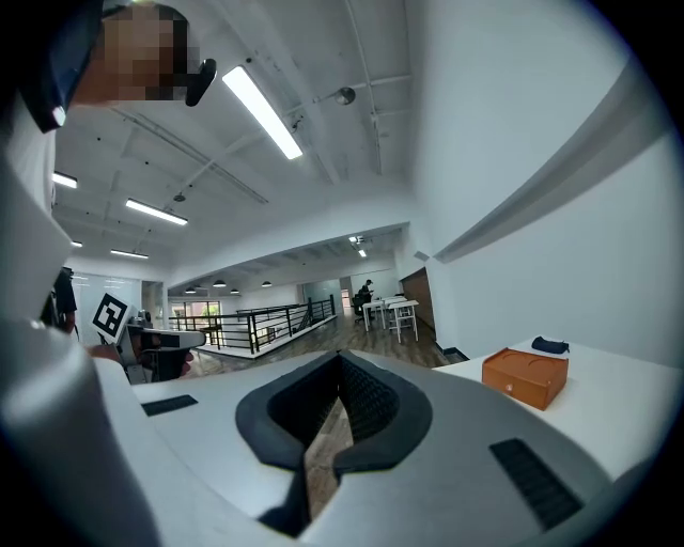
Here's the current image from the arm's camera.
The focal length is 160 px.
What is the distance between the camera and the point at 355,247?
16.4 feet.

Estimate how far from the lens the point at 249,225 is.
11.1 feet.

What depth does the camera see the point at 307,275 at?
15.9 feet.

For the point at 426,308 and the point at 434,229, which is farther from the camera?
The point at 426,308.

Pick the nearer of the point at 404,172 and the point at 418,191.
The point at 418,191.

